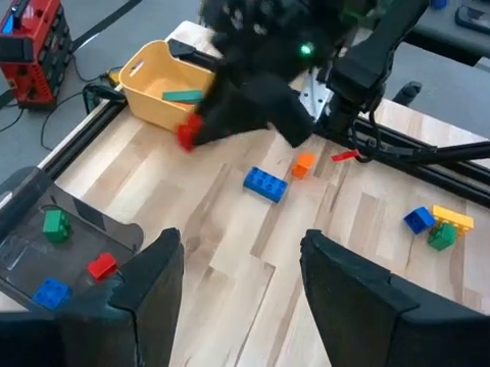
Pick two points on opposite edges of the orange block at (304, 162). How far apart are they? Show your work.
Physical size: about 4.7 cm
Endpoints: (297, 177), (309, 153)
Apparent size = sqrt((309 - 297)^2 + (177 - 153)^2) = 27 px
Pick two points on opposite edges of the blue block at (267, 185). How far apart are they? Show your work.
Physical size: about 6.3 cm
Endpoints: (247, 175), (283, 193)
Apparent size = sqrt((283 - 247)^2 + (193 - 175)^2) = 40 px
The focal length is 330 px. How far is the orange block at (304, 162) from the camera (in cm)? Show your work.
Distance from the camera = focal length * physical size / apparent size = 330 * 4.7 / 27 = 57.4 cm
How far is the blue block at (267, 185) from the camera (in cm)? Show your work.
Distance from the camera = focal length * physical size / apparent size = 330 * 6.3 / 40 = 52.0 cm
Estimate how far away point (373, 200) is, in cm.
55.9
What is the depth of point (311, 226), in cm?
52.0
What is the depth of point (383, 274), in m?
0.074
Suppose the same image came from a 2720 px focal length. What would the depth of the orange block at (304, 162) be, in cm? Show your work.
Distance from the camera = focal length * physical size / apparent size = 2720 * 4.7 / 27 = 473.5 cm
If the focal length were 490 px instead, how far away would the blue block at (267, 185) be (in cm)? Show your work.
Distance from the camera = focal length * physical size / apparent size = 490 * 6.3 / 40 = 77.2 cm
